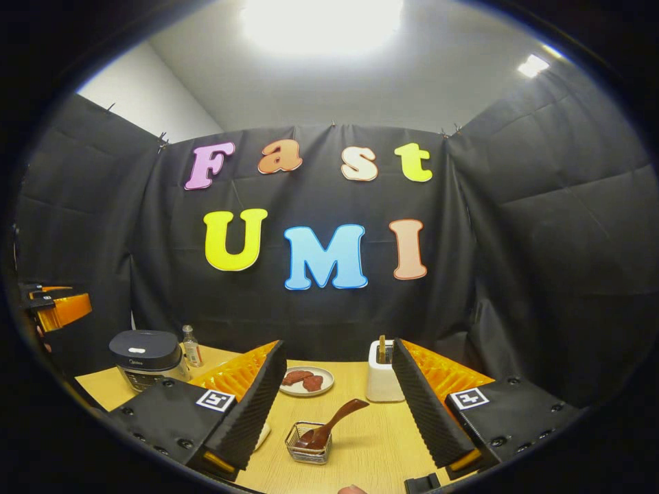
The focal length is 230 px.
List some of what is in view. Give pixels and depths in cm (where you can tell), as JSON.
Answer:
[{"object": "small wire chopstick holder", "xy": [307, 442]}, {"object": "wooden spoon", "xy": [330, 425]}, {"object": "white toaster", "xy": [382, 374], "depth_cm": 46.2}, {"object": "plate", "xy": [306, 381], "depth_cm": 60.8}]

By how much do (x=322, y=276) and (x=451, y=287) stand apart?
0.64m

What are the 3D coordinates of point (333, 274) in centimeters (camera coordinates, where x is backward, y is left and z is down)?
(-98.5, -1.7, 13.9)

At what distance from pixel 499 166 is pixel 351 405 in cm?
109.4

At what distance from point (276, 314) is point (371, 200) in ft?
2.51

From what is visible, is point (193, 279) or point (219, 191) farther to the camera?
point (219, 191)

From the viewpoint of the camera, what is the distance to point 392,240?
101.7 cm

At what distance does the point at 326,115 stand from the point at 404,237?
2641 millimetres

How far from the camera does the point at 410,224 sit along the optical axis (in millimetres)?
1032

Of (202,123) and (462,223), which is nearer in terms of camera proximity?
(462,223)

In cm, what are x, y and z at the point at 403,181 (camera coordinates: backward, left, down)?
(-108.0, -39.4, -40.0)

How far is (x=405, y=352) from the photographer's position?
11.3 cm

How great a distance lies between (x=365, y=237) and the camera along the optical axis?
40.06 inches

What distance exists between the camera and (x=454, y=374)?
8.0 centimetres

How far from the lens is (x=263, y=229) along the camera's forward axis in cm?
101.3

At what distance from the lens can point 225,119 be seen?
266.5 centimetres

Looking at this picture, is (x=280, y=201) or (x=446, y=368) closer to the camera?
(x=446, y=368)

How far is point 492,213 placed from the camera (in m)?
0.78
